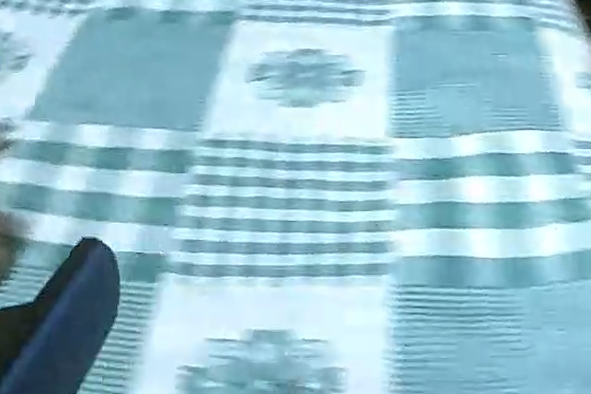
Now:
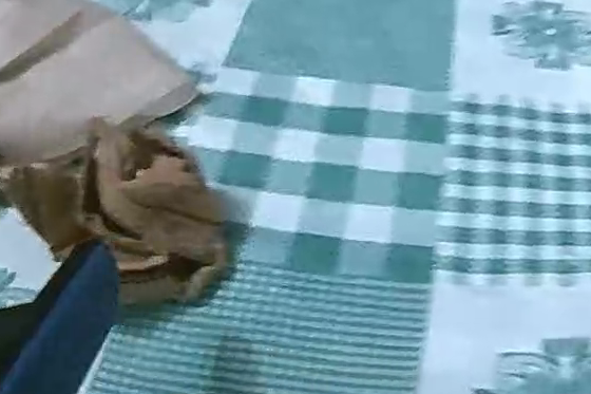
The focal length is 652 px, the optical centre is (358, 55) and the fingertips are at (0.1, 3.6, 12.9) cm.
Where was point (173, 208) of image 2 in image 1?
out of view
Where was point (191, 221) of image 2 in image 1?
out of view
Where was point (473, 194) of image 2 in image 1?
[206, 214]
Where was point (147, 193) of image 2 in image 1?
out of view
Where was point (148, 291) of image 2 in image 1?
out of view
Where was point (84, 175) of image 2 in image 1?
out of view
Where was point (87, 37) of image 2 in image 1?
out of view
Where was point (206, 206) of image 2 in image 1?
out of view
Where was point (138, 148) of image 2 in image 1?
out of view
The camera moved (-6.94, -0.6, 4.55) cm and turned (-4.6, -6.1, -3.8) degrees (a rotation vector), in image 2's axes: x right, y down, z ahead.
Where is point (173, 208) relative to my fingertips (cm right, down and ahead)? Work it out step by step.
In image 1: out of view, so can't triangulate
Depth ≈ 15.1 cm
Right of the camera ≈ -4.5 cm
Down from the camera ≈ 3.7 cm
From the fingertips = (right, down, depth) - fingertips = (-4.5, 3.7, 15.1) - (0.1, 3.6, 12.9) = (-4.6, 0.1, 2.2) cm
Is that point where the fingertips would close? no
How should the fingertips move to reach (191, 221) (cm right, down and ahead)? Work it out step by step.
In image 1: out of view, so can't triangulate
Depth ≈ 15.6 cm
Right of the camera ≈ -4.2 cm
Down from the camera ≈ 4.2 cm
From the fingertips = (right, down, depth) - fingertips = (-4.2, 4.2, 15.6) - (0.1, 3.6, 12.9) = (-4.3, 0.6, 2.7) cm
Is that point where the fingertips would close? no
